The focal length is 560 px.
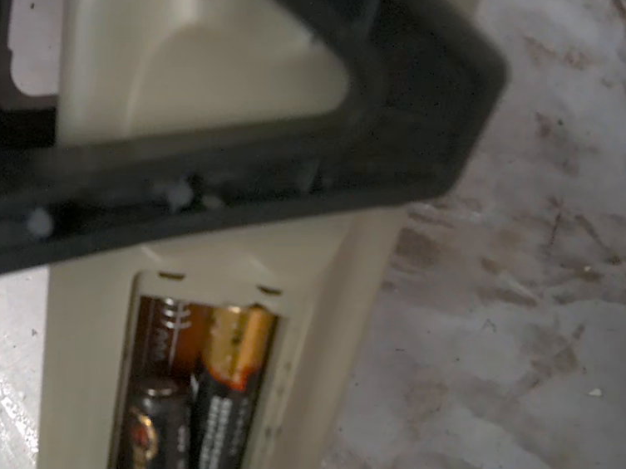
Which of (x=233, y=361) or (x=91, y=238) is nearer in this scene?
(x=91, y=238)

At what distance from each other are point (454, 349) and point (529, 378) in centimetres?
2.4

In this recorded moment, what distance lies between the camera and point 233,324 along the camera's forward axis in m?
0.079

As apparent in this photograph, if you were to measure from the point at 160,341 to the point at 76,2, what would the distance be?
44 mm

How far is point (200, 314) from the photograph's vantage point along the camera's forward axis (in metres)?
0.080

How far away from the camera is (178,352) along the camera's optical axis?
8.2 centimetres

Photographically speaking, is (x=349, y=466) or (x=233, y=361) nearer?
(x=233, y=361)

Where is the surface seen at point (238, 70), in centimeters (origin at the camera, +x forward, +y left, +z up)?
(6.3, 0.9, 1.7)

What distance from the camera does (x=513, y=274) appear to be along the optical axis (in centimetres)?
20.4

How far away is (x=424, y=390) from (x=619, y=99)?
0.106 meters

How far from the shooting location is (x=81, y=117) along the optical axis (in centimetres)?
6.3

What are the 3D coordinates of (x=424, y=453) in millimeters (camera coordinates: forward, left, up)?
(194, -32, -67)

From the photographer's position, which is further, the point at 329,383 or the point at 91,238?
the point at 329,383

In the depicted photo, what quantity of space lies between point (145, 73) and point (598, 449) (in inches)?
7.63

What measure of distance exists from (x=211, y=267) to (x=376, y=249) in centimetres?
2.2

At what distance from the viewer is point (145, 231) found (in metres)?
0.059

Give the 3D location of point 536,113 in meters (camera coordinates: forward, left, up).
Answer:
(0.210, -0.066, 0.036)

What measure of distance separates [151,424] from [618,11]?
0.201 m

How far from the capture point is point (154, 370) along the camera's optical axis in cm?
8.2

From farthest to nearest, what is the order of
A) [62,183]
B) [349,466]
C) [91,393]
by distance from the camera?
1. [349,466]
2. [91,393]
3. [62,183]

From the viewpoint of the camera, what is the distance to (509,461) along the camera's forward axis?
199 millimetres

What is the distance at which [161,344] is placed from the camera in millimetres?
80

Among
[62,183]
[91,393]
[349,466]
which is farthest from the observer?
[349,466]
